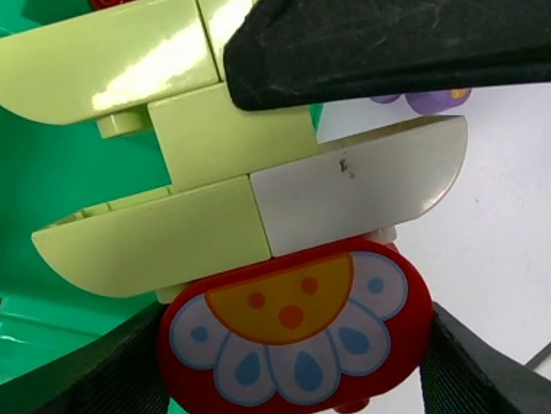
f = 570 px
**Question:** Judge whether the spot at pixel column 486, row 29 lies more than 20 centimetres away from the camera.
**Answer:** no

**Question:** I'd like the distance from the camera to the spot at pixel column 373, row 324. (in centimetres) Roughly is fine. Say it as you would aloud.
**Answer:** thirteen centimetres

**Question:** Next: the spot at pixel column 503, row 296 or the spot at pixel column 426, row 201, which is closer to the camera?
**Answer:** the spot at pixel column 426, row 201

